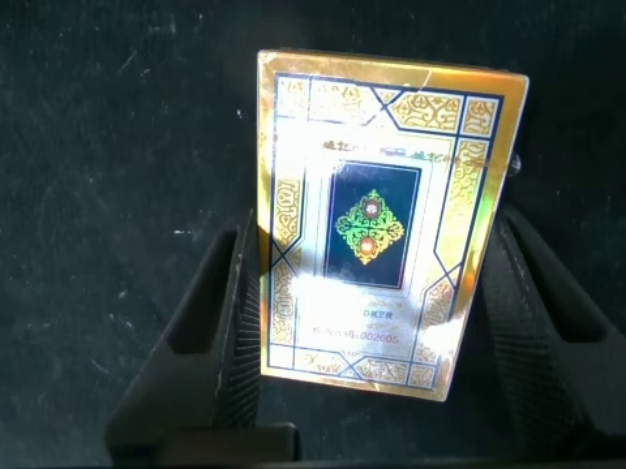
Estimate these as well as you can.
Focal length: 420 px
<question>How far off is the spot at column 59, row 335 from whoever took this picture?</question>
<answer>roughly 15.3 cm</answer>
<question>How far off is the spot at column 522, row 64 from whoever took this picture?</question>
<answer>roughly 9.3 cm</answer>
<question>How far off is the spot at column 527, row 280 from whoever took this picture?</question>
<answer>roughly 8.6 cm</answer>
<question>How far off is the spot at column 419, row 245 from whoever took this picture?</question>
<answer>roughly 9.8 cm</answer>
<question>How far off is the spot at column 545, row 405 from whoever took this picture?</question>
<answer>roughly 7.5 cm</answer>
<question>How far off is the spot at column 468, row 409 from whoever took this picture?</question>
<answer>roughly 13.6 cm</answer>
